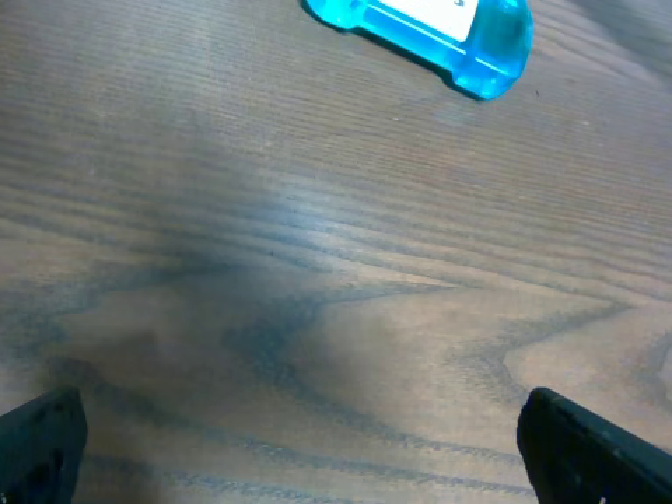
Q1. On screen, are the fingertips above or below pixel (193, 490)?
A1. above

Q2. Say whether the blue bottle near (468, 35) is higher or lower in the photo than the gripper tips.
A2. higher

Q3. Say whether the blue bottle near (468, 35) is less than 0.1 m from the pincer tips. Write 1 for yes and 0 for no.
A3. 0

